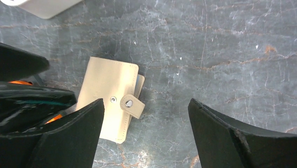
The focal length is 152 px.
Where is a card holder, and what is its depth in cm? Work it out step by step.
Pixel: (108, 102)
Edge pixels: (100, 137), (122, 62)
Apparent size = sqrt((122 - 100)**2 + (137 - 62)**2) = 78 px
Physical size ~ 10.4 cm
Distance = focal length * physical size / apparent size = 152 * 10.4 / 78 = 20.3 cm
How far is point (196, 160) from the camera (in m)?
0.23
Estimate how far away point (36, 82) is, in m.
0.21
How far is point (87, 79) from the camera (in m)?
0.20
